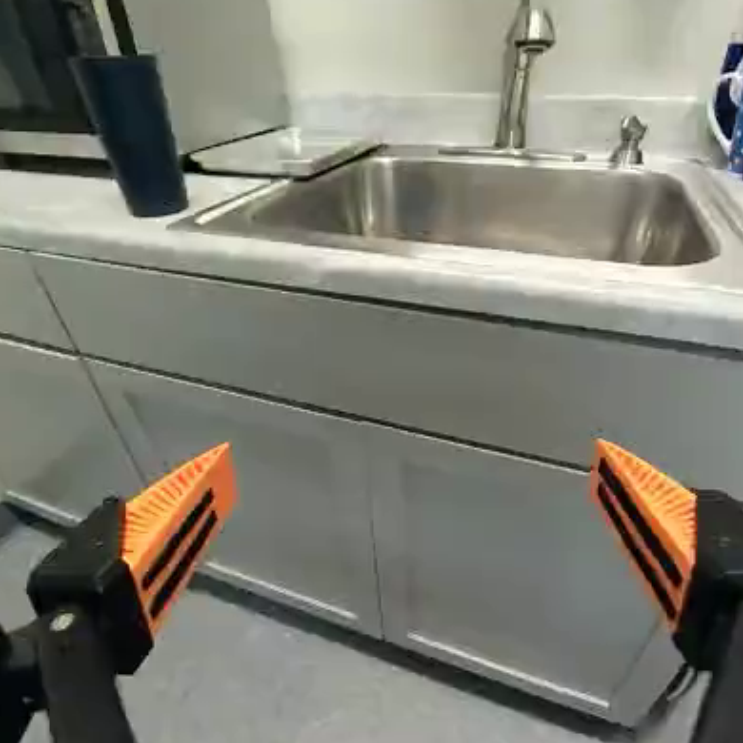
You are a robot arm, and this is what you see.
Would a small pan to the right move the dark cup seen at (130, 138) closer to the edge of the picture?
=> yes
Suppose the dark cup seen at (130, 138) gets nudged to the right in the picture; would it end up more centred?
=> yes
